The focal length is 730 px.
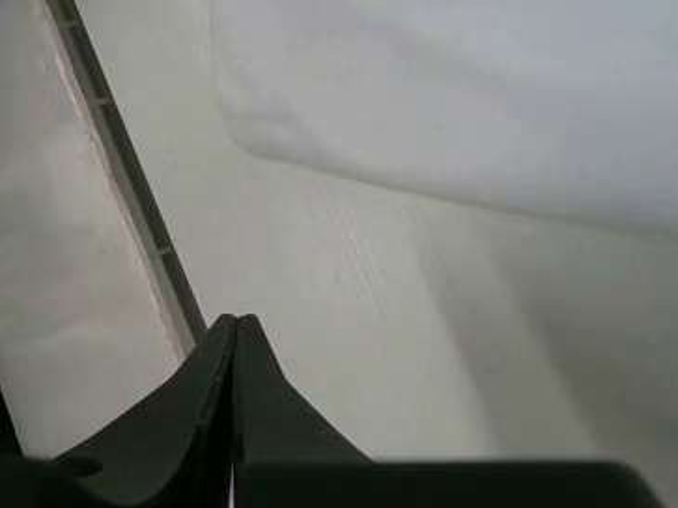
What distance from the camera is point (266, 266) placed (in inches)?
11.45

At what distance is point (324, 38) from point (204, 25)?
76mm

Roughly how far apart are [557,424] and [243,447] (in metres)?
0.13

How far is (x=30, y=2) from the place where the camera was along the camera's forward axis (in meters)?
0.42

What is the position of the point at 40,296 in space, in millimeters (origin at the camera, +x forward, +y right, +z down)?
(588, -249, 35)

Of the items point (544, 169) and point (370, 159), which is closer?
point (544, 169)

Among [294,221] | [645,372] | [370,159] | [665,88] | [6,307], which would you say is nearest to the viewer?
[665,88]

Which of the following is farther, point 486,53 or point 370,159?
point 370,159

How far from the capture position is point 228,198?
0.986 feet

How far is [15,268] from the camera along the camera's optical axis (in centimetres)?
63.5

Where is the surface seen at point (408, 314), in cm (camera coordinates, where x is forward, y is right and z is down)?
(23.0, 2.1, 1.9)

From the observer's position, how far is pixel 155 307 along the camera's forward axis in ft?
1.25

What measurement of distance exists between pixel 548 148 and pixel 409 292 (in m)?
0.07

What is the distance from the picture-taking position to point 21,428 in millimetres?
828

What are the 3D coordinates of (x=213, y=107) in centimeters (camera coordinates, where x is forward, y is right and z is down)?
(29.0, -5.0, -5.9)

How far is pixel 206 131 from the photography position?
0.30m

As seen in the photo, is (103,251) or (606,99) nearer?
(606,99)

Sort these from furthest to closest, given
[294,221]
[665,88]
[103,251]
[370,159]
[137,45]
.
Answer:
1. [103,251]
2. [137,45]
3. [294,221]
4. [370,159]
5. [665,88]

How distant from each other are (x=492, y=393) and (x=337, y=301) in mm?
68

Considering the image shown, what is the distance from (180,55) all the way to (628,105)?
0.20m

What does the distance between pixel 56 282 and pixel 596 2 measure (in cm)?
46.6

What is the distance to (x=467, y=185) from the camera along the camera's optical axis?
0.20m

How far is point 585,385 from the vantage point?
184 millimetres
